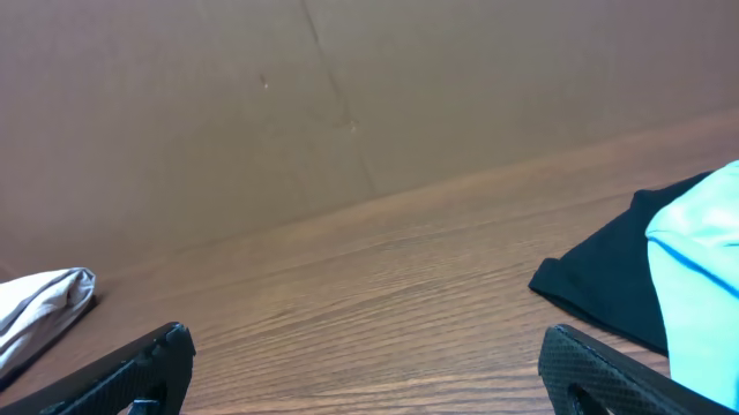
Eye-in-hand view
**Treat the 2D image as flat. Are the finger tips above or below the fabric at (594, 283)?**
Below.

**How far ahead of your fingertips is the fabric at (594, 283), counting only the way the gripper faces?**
19.1cm.

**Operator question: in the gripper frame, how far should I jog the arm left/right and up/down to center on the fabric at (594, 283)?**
19.3cm right / 12.0cm down.

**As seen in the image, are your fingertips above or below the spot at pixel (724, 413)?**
Above.

